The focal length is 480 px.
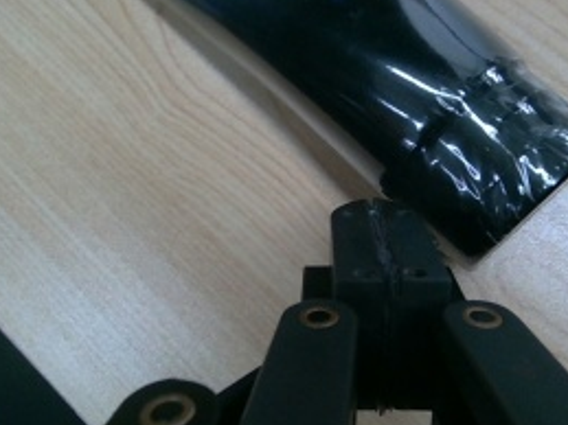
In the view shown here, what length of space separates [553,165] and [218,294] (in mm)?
88

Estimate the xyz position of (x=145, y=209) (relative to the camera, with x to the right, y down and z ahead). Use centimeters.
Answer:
(-3.8, -0.1, 13.7)

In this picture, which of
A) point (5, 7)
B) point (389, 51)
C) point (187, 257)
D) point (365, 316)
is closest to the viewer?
point (365, 316)

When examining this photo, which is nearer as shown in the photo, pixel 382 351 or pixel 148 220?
pixel 382 351

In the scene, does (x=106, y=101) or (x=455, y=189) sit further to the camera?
(x=106, y=101)

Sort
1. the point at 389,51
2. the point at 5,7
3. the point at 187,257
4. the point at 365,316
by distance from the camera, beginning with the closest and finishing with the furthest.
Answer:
the point at 365,316 < the point at 389,51 < the point at 187,257 < the point at 5,7

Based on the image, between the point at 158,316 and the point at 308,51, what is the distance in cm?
7.9

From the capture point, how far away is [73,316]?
0.138 metres

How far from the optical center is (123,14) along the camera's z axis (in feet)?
0.477

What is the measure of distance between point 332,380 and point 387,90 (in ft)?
0.210

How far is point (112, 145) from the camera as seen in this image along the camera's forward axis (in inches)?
5.55

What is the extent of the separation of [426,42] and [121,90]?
0.295 feet

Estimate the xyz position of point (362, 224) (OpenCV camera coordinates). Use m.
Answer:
(0.016, 0.002, 0.092)

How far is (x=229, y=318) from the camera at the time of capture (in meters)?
0.128

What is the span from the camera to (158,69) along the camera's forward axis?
141 mm

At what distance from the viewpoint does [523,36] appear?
0.391ft

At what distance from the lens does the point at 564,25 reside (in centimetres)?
11.7

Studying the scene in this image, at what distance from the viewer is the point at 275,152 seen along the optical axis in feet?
0.428

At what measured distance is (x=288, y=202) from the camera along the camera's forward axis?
0.128 meters

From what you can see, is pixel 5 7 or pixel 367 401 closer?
pixel 367 401

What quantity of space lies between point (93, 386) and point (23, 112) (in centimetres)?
8.3

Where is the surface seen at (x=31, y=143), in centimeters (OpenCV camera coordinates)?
(-7.4, -2.0, 14.7)

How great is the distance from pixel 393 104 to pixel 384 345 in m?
0.050
